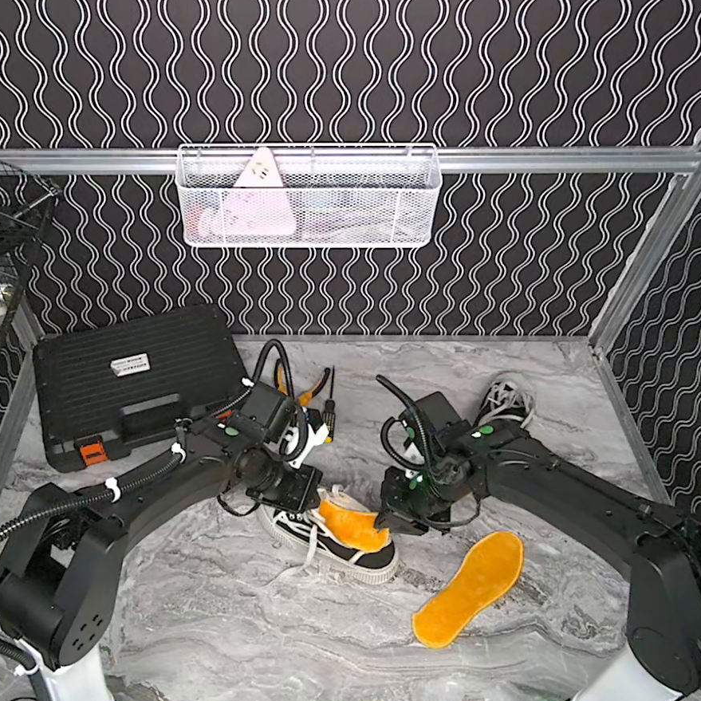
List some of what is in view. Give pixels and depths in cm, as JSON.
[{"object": "black plastic tool case", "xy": [100, 391], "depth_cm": 105.7}, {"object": "pink triangular card", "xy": [245, 214], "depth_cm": 89.6}]
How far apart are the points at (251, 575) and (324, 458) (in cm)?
24.5
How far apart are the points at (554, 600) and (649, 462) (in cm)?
39.3
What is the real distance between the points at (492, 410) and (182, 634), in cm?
62.1
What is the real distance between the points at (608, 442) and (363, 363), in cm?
46.9
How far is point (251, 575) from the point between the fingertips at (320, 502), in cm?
15.8
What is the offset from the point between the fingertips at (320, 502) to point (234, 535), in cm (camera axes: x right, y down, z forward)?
-13.5, 6.5, 7.3
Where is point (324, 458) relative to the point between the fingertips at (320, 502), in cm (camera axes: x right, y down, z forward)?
1.7, -5.1, 16.0
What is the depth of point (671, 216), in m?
1.016
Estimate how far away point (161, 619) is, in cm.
87.3
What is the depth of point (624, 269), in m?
1.134
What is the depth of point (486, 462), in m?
0.625
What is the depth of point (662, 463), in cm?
107.6
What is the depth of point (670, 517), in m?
0.495
